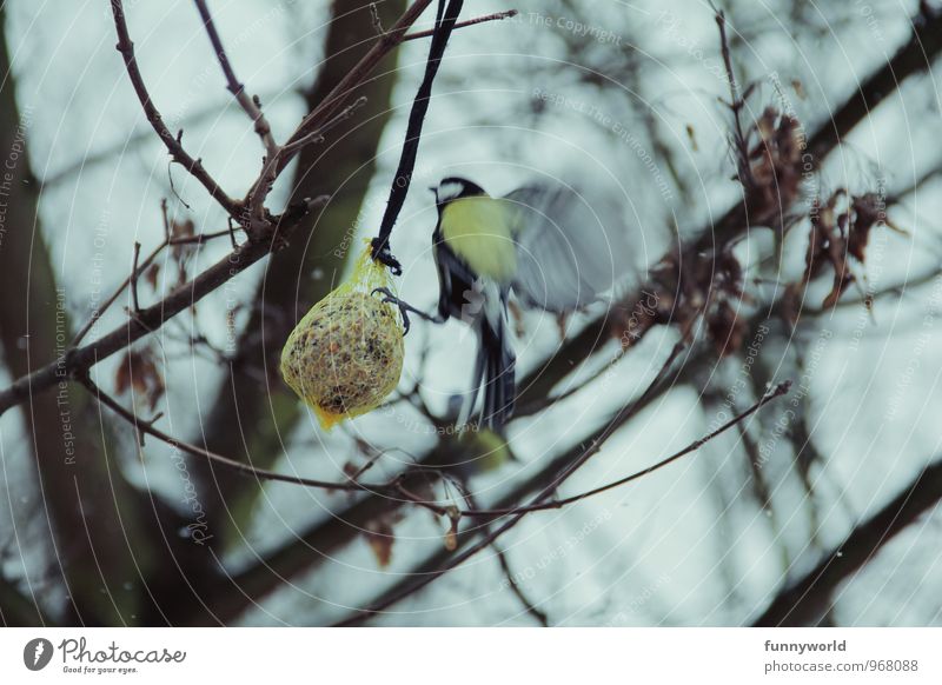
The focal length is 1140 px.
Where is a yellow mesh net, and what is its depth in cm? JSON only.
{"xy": [347, 348], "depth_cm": 53.6}
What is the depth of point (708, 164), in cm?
63.6
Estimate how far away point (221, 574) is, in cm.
64.3
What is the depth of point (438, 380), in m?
0.617
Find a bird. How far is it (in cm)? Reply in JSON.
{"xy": [513, 264], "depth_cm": 59.9}
